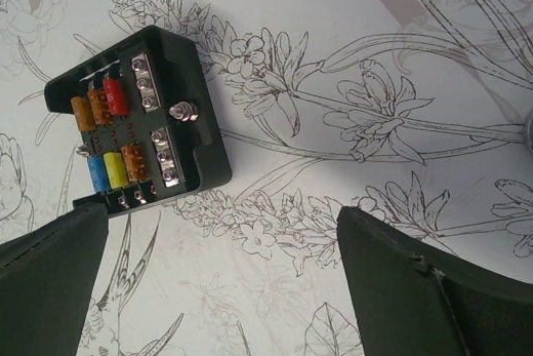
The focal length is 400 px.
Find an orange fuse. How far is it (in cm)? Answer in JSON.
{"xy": [79, 104], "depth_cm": 22.1}
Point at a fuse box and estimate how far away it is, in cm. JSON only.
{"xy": [138, 101], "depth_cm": 21.3}
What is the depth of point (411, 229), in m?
0.181
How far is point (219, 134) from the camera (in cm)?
21.8
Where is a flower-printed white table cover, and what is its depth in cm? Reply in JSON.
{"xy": [375, 49], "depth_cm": 18.2}
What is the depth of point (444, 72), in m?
0.171
